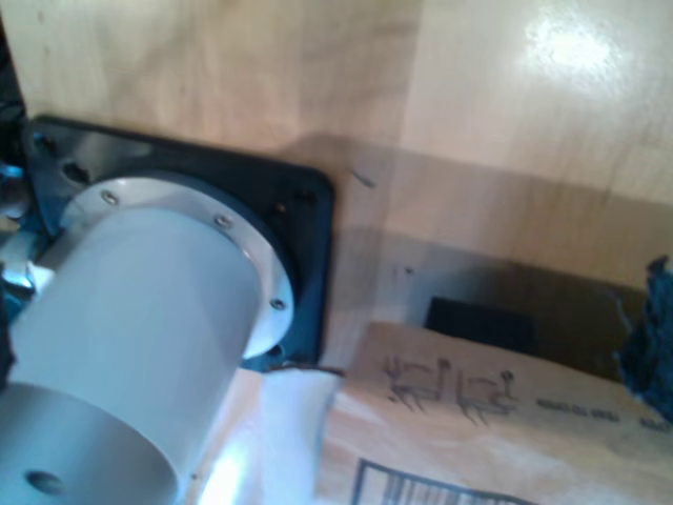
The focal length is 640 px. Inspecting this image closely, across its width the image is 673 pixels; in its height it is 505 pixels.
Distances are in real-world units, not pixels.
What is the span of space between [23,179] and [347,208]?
0.527 ft

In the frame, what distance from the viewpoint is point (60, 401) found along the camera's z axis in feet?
0.730

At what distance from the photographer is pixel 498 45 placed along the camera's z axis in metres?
0.230

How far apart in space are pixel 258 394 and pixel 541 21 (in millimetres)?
267

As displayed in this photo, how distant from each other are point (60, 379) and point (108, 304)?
0.036 m

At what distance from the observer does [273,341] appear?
33.7cm

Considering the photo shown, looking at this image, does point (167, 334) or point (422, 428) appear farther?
point (167, 334)

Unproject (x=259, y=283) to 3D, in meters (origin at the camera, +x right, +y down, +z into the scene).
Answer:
(-0.036, 0.013, 0.311)

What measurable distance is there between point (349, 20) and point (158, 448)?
17.1 centimetres

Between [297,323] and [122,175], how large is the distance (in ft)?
0.376

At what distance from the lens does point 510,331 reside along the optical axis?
0.891 ft

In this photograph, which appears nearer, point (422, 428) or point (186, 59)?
point (422, 428)

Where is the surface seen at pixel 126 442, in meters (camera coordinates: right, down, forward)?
(-0.073, 0.065, 0.226)

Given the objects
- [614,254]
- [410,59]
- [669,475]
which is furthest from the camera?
[614,254]

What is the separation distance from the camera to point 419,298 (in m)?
0.316

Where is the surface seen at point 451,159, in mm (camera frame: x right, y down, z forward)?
(48, -40, 263)

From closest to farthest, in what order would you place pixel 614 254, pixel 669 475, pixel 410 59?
pixel 669 475
pixel 410 59
pixel 614 254

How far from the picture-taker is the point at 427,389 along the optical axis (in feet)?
0.717

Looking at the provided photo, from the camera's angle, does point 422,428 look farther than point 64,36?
No

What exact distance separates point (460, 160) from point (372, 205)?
0.148 ft

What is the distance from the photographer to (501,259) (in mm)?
290

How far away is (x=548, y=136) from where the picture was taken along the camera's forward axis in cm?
24.8

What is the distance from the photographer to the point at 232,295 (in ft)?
0.951
